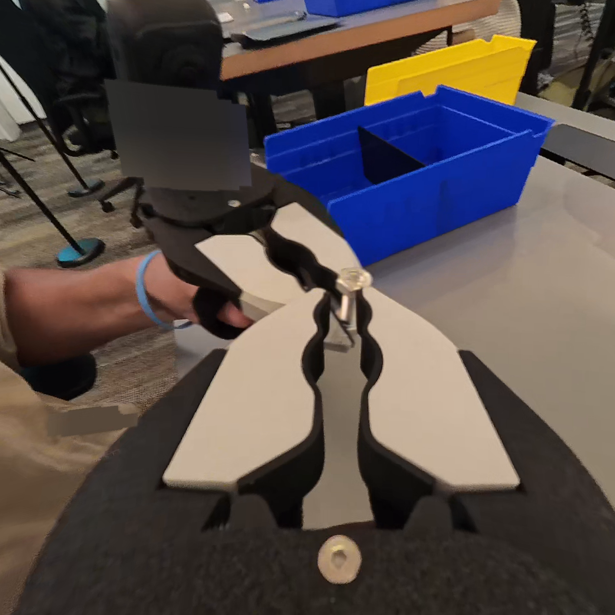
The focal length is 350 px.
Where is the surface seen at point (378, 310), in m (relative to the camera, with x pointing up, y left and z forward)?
(-0.001, -0.024, 0.110)

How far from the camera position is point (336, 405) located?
11.55 inches

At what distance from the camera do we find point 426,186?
14.16 inches

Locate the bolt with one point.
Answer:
(347, 314)

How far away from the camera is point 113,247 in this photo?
210.5 cm

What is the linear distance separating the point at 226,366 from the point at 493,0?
3.171 ft

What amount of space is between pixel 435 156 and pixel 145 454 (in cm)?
62.4

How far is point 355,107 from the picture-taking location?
0.976m

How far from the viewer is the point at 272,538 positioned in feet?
0.168

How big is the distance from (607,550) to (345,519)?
0.213 m

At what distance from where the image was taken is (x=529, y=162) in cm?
39.1

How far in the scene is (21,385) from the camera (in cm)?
30.1

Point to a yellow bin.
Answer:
(446, 77)

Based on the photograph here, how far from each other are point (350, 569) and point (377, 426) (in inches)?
1.08

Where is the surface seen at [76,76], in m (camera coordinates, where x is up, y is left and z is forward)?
(1.057, 1.036, 1.775)

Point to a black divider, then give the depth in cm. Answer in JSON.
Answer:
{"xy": [387, 162], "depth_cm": 46.5}

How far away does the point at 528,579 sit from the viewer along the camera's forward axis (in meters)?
0.043
